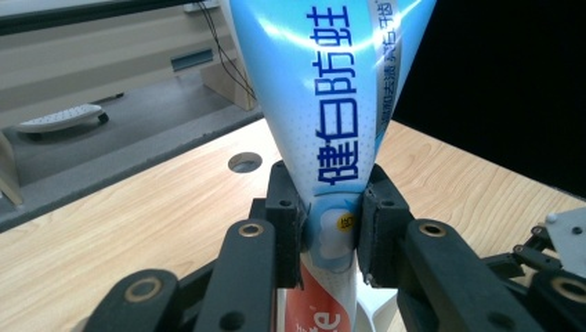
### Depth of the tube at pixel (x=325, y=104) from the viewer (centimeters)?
~8 cm

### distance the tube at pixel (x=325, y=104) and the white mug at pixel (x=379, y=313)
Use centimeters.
~15 cm

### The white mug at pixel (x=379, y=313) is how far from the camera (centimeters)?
~17 cm

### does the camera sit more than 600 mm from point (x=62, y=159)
yes

